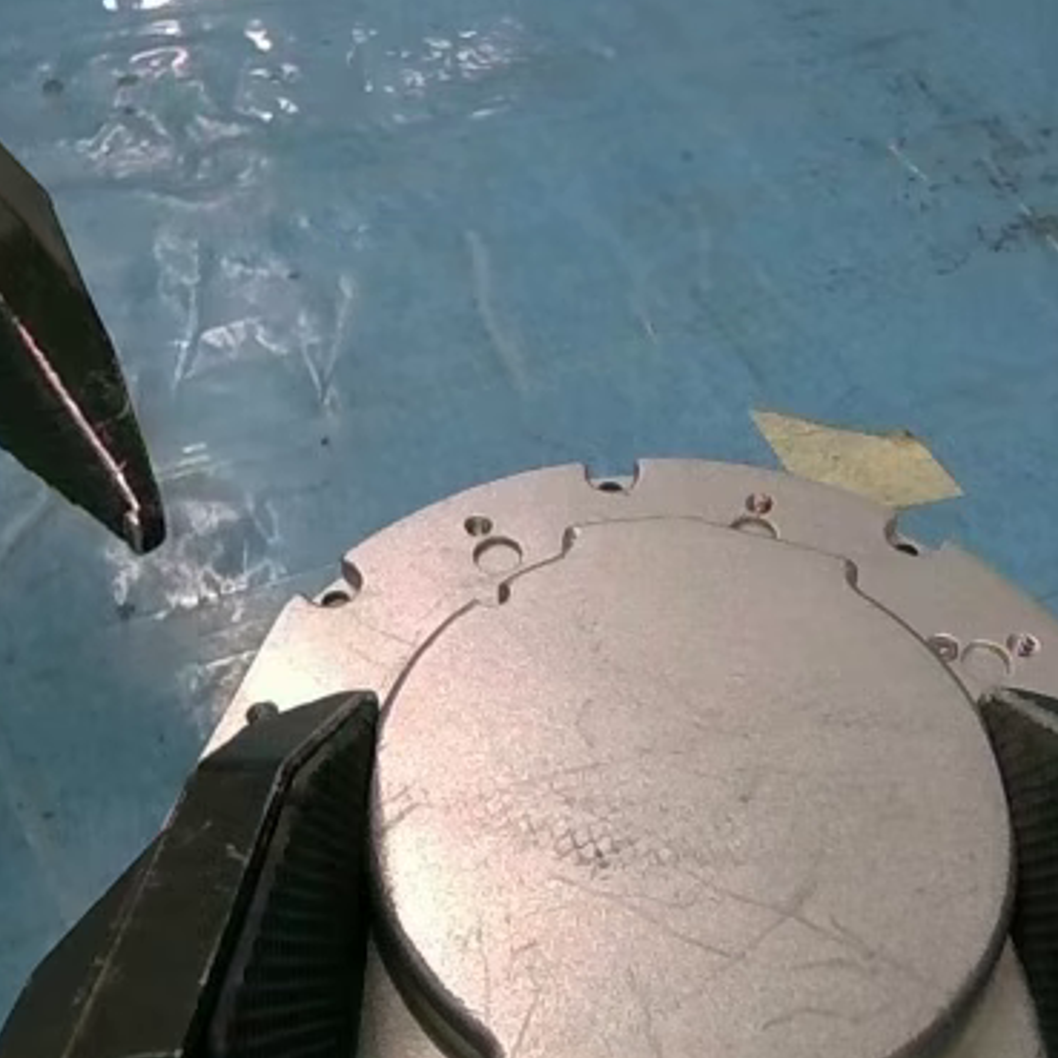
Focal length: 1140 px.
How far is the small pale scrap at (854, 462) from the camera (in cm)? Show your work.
True size ≈ 2.9 cm
Opposite edges: (772, 450), (951, 477)
Apparent size = √((951 − 772)² + (477 − 450)²) = 181 px
Depth = focal length × true size ÷ apparent size = 1140 × 2.9 ÷ 181 = 18.3 cm
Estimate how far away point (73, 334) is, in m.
0.109
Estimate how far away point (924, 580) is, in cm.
11.7
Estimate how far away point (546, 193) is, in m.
0.239
